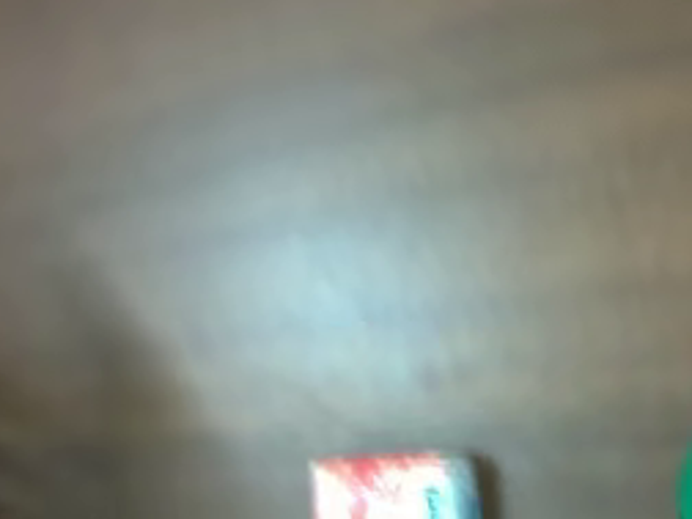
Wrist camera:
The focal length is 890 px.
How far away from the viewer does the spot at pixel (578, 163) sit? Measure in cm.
40.8

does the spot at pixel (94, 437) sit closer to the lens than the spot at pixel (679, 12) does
no

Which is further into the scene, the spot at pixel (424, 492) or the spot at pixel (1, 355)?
spot at pixel (1, 355)

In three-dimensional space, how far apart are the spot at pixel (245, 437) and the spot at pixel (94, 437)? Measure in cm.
10.5

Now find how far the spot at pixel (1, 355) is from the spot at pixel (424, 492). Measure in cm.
31.4

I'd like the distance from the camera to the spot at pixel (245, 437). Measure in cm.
48.5

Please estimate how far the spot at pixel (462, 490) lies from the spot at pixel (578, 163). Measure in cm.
16.0

